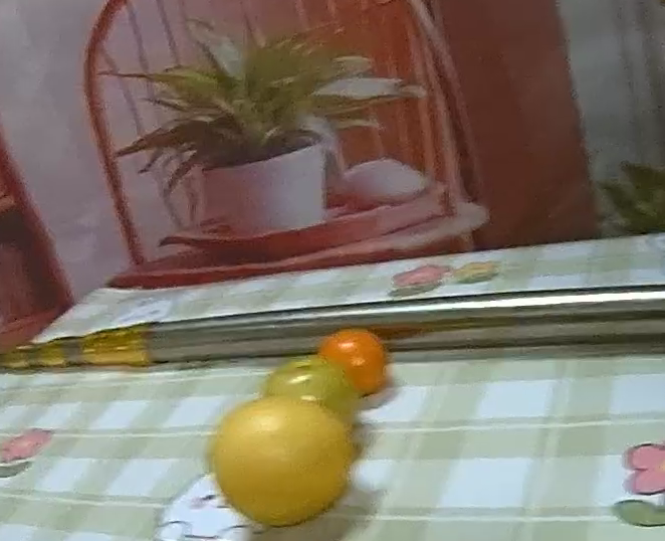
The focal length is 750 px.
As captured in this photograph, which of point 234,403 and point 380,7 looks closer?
point 234,403

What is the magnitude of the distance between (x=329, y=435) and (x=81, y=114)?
668 mm

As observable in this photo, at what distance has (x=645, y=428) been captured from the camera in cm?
30.5

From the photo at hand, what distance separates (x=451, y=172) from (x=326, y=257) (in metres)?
0.171

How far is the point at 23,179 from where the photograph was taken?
0.914 m

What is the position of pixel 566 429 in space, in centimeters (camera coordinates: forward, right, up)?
(32.4, 10.5, -7.1)

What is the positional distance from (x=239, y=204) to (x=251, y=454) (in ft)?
1.840

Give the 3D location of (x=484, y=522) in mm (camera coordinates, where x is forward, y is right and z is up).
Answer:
(286, 60, -100)

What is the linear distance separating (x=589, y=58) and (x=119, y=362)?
19.20 inches

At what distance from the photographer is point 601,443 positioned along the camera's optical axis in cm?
30.5

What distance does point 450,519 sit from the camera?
294mm

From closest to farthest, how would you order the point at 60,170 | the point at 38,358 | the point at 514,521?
the point at 514,521
the point at 38,358
the point at 60,170

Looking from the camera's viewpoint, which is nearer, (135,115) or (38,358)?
(38,358)

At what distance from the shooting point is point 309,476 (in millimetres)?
304

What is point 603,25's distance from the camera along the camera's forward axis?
0.640 m

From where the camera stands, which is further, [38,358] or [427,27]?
[427,27]

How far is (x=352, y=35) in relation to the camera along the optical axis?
721 millimetres

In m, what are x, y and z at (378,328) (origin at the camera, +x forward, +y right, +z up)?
(0.434, 0.026, -0.033)

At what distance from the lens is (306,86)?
0.758 metres

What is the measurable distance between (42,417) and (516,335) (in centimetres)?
34.5

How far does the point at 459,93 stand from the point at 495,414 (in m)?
0.440

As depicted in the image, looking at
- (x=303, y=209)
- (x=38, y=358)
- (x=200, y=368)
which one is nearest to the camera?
(x=200, y=368)

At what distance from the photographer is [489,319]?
0.400 m
